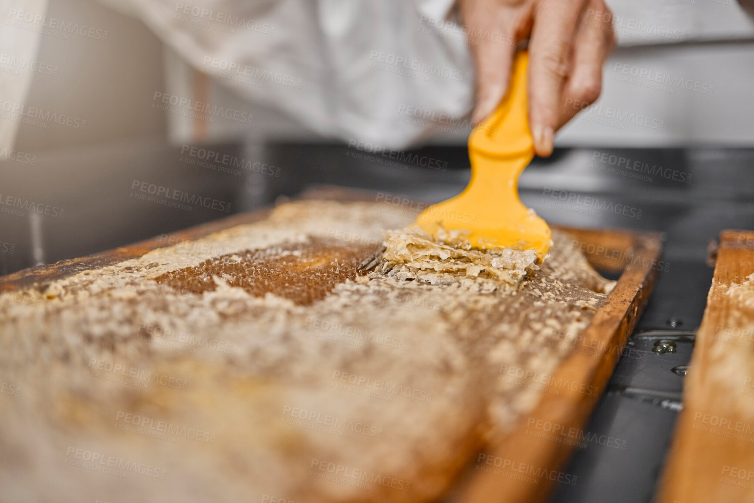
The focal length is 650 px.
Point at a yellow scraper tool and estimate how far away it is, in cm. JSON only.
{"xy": [496, 181], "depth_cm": 39.7}
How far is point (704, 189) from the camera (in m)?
0.490
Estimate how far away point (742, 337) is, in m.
0.285
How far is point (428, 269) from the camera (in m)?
0.352
